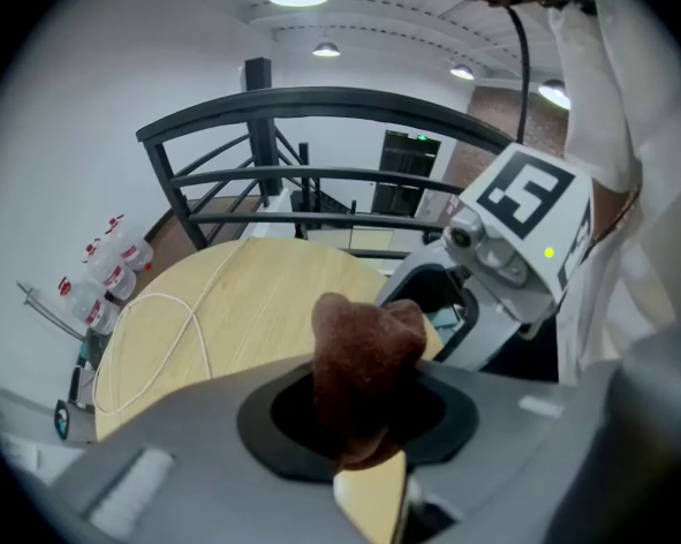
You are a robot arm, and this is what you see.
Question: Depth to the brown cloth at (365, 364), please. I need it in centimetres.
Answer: roughly 7.4 cm

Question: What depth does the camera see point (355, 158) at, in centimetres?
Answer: roughly 332.5 cm

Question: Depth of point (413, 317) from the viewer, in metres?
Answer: roughly 0.091 m

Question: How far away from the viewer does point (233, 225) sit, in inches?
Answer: roughly 40.2 in

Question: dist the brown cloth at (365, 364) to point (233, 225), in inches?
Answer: roughly 48.7 in

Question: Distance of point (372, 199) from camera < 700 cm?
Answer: yes

